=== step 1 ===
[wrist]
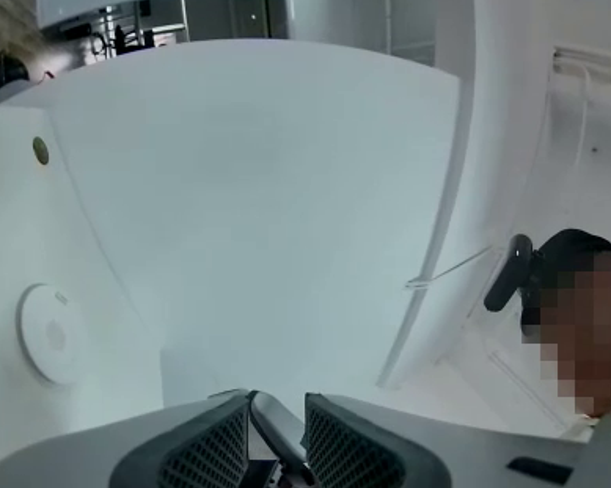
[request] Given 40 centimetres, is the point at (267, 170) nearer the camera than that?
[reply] nope
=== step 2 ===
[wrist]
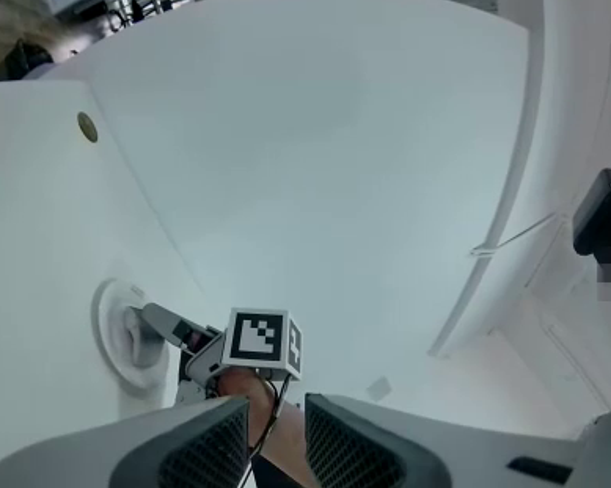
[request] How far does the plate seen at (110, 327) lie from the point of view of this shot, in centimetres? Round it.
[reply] 22
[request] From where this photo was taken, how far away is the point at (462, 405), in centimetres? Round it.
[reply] 170
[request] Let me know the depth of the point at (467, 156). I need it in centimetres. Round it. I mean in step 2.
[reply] 81
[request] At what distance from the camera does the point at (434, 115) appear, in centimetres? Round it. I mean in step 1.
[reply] 90
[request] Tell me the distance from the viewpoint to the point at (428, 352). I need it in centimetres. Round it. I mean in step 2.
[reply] 199
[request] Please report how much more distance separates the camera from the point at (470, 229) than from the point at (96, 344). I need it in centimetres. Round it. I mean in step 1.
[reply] 102
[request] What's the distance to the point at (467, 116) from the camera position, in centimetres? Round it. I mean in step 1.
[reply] 95
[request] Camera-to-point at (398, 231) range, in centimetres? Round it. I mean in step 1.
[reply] 109
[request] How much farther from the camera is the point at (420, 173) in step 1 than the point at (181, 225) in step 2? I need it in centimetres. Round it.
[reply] 42
